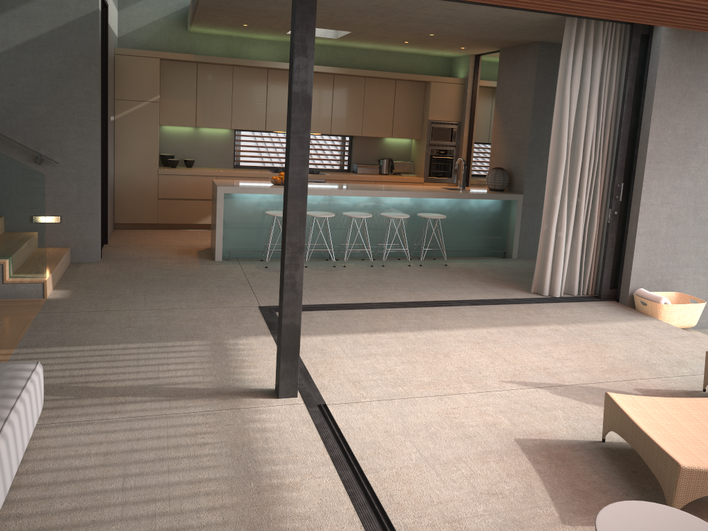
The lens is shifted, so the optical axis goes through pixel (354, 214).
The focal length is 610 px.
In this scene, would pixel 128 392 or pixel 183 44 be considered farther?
pixel 183 44

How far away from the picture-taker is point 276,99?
9.46 meters

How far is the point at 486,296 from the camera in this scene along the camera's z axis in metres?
6.47

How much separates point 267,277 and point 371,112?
4.19m

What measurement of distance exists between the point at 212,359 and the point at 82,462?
140 cm

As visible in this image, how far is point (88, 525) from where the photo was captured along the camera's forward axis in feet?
8.35

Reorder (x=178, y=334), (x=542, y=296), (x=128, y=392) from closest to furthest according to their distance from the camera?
(x=128, y=392) < (x=178, y=334) < (x=542, y=296)

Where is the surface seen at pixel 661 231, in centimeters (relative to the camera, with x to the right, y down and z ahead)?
(325, 19, 647)

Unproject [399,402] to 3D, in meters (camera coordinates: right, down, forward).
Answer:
(0.29, 1.20, 3.90)

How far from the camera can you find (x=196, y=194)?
9.11 meters

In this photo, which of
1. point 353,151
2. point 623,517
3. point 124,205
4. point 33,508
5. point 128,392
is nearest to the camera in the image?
point 623,517

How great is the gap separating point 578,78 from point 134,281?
198 inches

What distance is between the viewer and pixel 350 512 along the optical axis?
2.73m

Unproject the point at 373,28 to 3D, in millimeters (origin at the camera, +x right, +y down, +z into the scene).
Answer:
(253, -2388, 7835)

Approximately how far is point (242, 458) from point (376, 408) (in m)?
0.98

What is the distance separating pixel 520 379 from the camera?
4.37 metres

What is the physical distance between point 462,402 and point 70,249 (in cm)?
487

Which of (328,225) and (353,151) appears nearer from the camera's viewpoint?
(328,225)

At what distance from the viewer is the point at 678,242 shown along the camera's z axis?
656 centimetres

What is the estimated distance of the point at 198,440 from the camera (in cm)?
325

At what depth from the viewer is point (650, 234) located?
6433 millimetres

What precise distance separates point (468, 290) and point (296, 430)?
11.9 ft

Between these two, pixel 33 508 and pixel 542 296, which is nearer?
pixel 33 508
